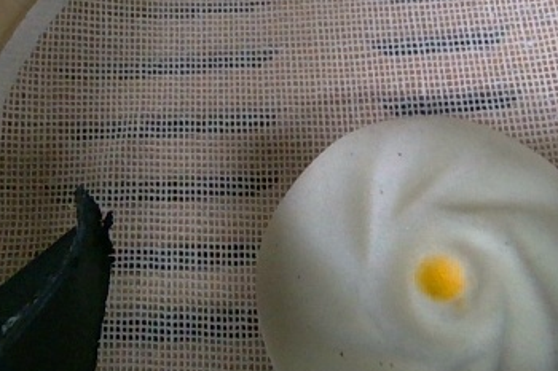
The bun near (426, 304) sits 0.8 in from the gripper's fingertips.
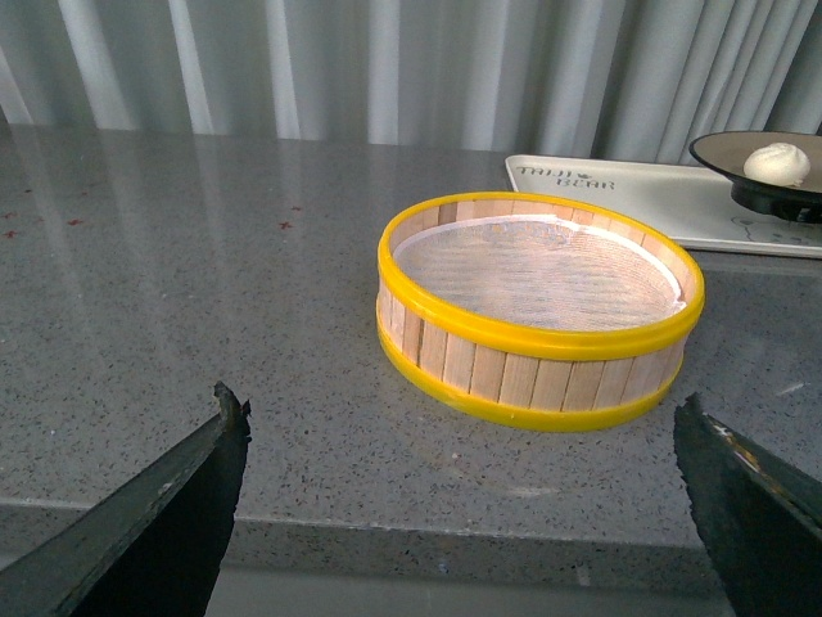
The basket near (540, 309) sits 10.9 in from the gripper's fingertips.
